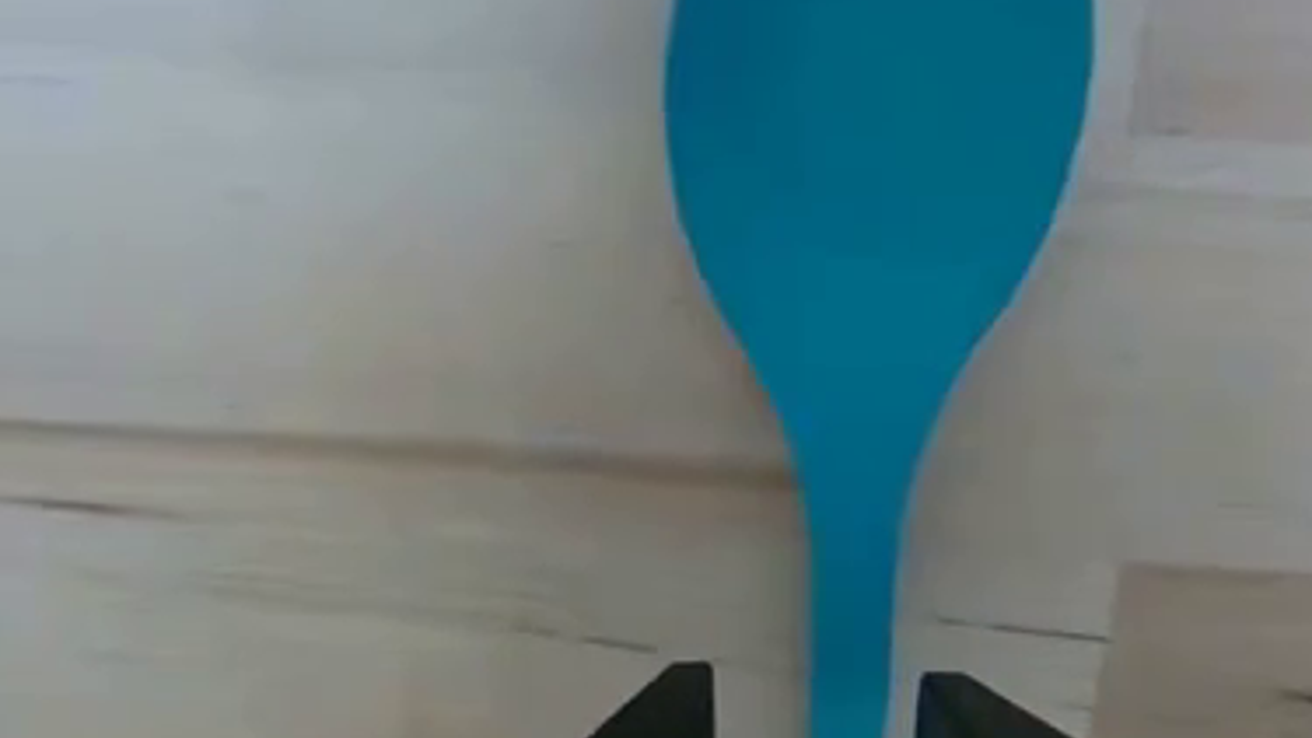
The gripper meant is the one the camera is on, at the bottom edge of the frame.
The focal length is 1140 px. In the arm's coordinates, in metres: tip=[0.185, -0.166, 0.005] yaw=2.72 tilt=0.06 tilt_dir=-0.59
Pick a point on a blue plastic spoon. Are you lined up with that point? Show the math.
Blue plastic spoon: pixel (872, 99)
Spot straight below the gripper: (823, 633)
Gap right in the image ≈ 0.002 m
Gap up in the image ≈ 0.056 m
Image right, in the arm's axes = (cos(yaw), sin(yaw)) = (cos(2.72), sin(2.72)) = (-0.912, 0.409)
Image up, in the arm's axes = (-sin(yaw), cos(yaw)) = (-0.409, -0.912)
Move = gap right × image right + gap up × image up = 0.002 × (-0.912, 0.409) + 0.056 × (-0.409, -0.912) = (-0.025, -0.050) m
Target = tip + move = (0.185, -0.166) + (-0.025, -0.050) = (0.160, -0.216) m
Length of the move = √((-0.025)² + (-0.050)²) = 0.056 m
Lined up (within 0.02 m)? 0.056 ≥ 0.02, so no
